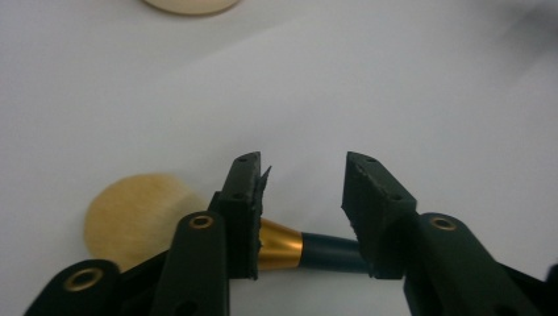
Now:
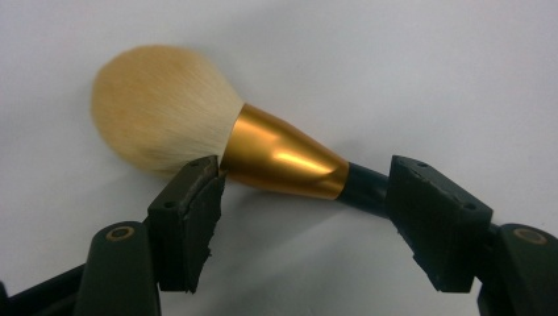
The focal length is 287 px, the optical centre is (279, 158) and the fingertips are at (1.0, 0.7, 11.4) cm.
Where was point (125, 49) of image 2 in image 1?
[112, 182]
